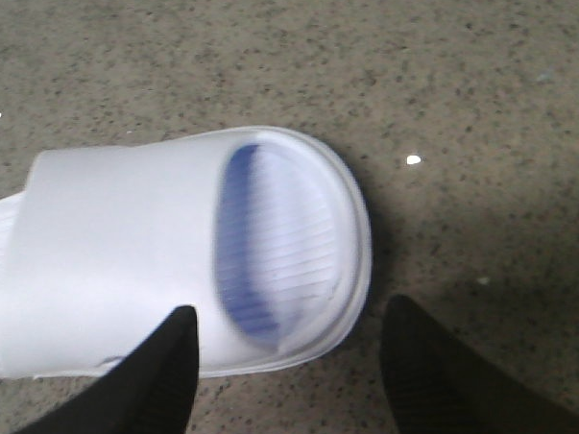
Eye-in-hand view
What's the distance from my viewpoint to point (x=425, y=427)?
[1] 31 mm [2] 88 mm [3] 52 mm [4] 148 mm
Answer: [2]
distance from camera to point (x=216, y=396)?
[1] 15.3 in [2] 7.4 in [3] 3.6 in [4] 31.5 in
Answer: [2]
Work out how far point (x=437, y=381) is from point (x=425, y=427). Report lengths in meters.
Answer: 0.014 m
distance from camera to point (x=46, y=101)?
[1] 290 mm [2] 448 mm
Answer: [1]
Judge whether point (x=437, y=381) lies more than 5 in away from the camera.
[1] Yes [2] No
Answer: [2]
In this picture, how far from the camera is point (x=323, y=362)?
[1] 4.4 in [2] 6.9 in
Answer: [2]
